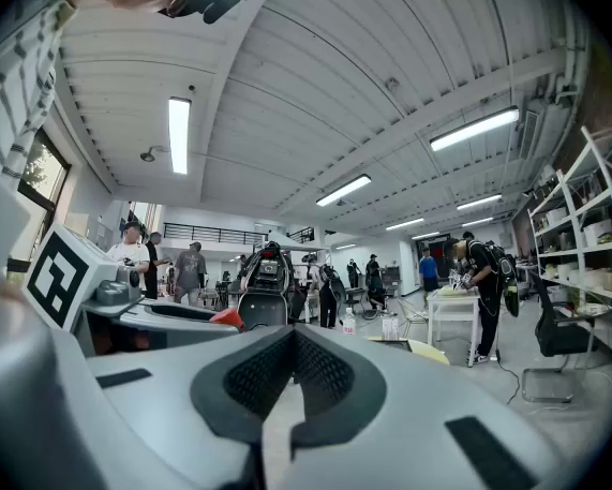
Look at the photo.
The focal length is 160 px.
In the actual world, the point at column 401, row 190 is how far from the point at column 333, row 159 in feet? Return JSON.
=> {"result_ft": 6.4}
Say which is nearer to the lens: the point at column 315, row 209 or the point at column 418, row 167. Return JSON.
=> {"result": "point at column 418, row 167"}
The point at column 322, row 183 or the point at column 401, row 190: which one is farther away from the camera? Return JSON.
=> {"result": "point at column 401, row 190"}
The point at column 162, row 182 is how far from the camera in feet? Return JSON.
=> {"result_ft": 7.6}
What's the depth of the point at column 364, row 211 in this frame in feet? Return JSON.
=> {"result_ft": 14.8}
